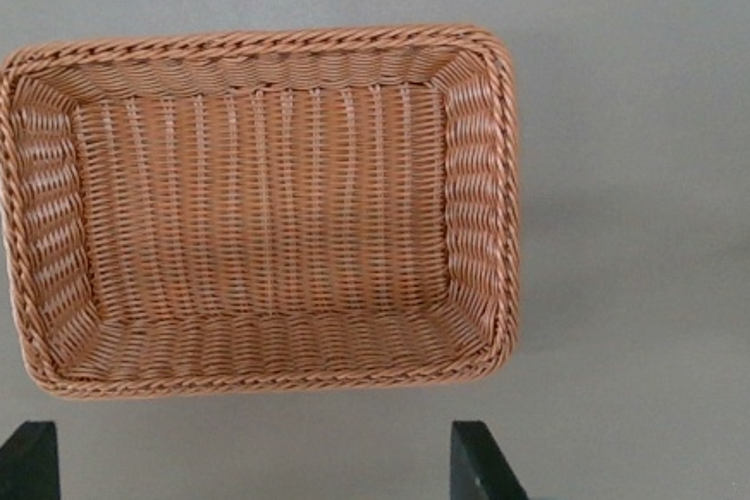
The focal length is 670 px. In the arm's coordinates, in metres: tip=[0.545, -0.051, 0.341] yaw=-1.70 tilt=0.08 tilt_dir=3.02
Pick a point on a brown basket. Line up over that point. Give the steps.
Brown basket: pixel (260, 210)
Going straight down, the gripper lands at: (283, 192)
Error right in the picture ~ -0.017 m
Error up in the picture ~ -0.013 m
Picture right, in the arm's axes = (cos(yaw), sin(yaw)) = (cos(-1.70), sin(-1.70)) = (-0.129, -0.992)
Picture up, in the arm's axes = (-sin(yaw), cos(yaw)) = (0.992, -0.129)
Move = error right * picture right + error up * picture up = -0.017 * (-0.129, -0.992) + (-0.013) * (0.992, -0.129) = (-0.011, 0.019) m
New position = tip + move = (0.545, -0.051) + (-0.011, 0.019) = (0.534, -0.032) m
Distance to move = sqrt((-0.011)**2 + 0.019**2) = 0.022 m
Lined up already (within 0.02 m)? 0.022 >= 0.02, so no
